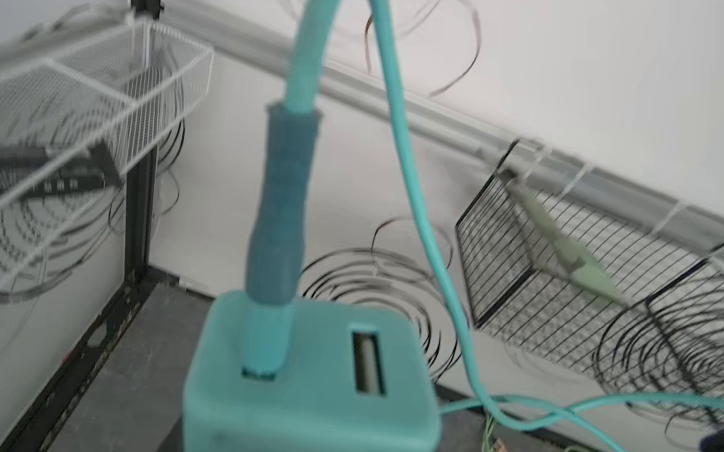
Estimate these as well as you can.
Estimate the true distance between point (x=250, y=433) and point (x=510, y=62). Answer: ~456 mm
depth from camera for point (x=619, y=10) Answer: ~399 mm
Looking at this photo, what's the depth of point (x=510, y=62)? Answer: ~431 mm
